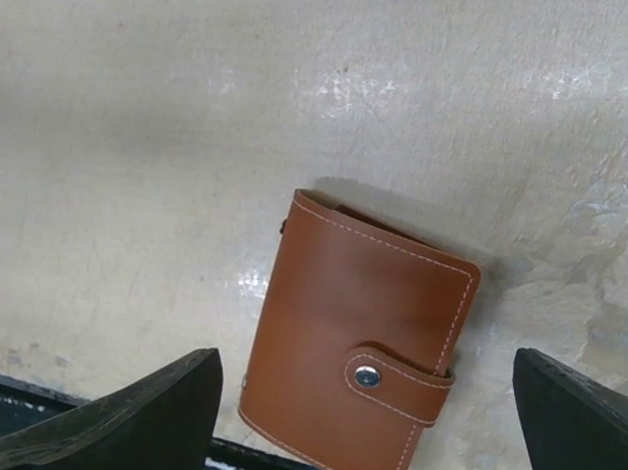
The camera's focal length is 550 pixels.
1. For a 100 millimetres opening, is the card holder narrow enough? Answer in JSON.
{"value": true}
